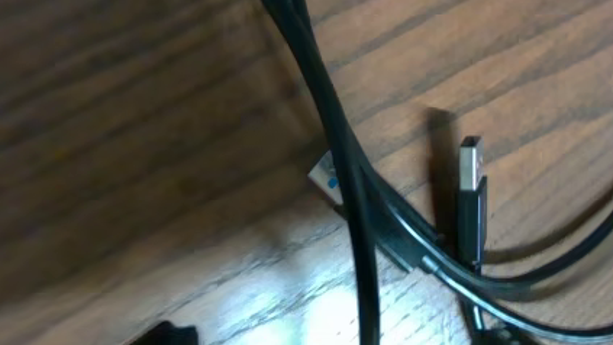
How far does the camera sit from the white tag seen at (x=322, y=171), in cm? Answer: 12.7
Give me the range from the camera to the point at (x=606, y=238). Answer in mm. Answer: 158
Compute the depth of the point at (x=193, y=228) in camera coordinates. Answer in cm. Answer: 12.1
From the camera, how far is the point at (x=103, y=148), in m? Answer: 0.113
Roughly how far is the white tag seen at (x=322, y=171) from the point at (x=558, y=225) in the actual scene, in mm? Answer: 85
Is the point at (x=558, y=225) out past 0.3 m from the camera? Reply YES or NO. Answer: NO
